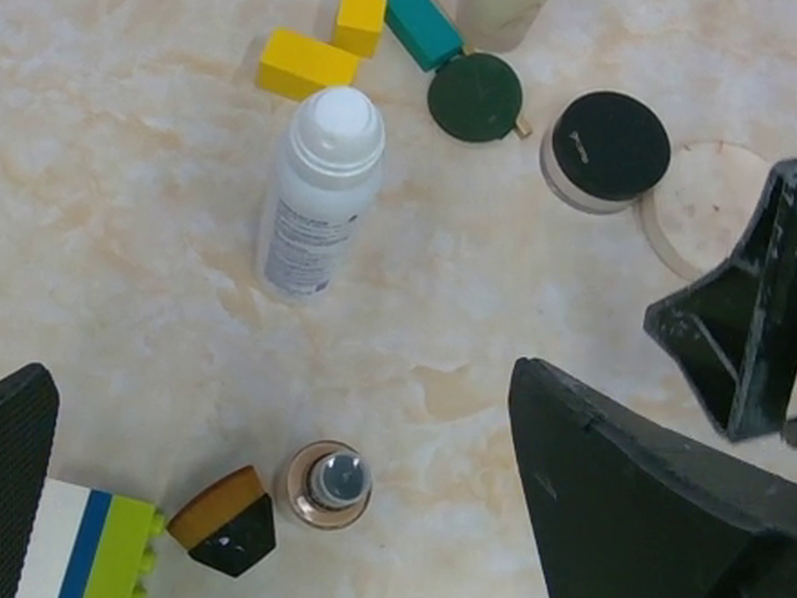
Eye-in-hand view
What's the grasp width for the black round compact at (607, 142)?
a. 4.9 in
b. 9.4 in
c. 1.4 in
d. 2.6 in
d
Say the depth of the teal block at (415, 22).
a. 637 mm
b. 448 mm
b
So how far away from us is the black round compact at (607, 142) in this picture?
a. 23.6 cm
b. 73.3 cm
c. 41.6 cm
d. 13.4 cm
c
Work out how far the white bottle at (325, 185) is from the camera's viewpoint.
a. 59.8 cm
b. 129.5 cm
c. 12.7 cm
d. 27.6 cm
d
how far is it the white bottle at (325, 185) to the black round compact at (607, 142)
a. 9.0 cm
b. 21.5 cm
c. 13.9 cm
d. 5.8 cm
b
